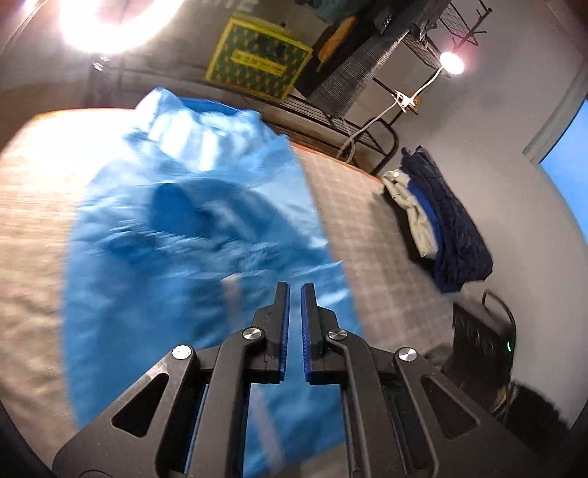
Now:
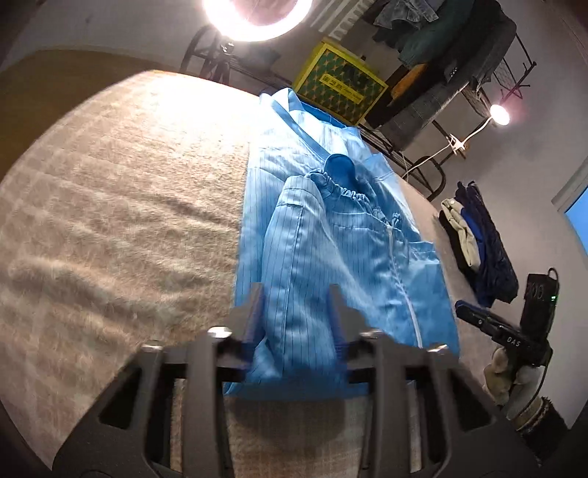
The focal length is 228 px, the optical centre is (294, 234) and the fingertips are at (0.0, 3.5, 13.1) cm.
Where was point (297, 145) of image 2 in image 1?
[134, 177]
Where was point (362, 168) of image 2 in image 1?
[212, 185]
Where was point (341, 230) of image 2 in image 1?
[156, 303]
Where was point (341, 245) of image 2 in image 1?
[156, 327]
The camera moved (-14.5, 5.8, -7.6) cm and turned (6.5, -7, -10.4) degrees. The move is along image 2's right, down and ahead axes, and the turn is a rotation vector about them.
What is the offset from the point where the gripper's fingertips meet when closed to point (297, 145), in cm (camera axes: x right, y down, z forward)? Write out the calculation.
Same point in image 1: (134, 177)
Lens distortion: too large to triangulate
Depth by eye: about 30.6 cm
Right of the camera: about 0.4 cm
Down from the camera: about -12.8 cm
Offset = (right, down, depth) - fingertips = (0.4, -12.8, 30.6) - (0.0, 3.5, 13.1) = (0.4, -16.3, 17.5) cm
Between the fingers? no
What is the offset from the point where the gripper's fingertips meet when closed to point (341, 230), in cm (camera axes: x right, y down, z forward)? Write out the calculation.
Same point in image 1: (156, 303)
Lens distortion: too large to triangulate
Depth by eye: about 22.3 cm
Right of the camera = (x - centre x) * depth / focal length = (341 - 294) * 22.3 / 228 = 4.6 cm
Down from the camera = (y - centre y) * depth / focal length = (230 - 234) * 22.3 / 228 = -0.4 cm
Offset = (right, down, depth) - fingertips = (4.6, -0.4, 22.3) - (0.0, 3.5, 13.1) = (4.6, -3.9, 9.2) cm
Between the fingers? no
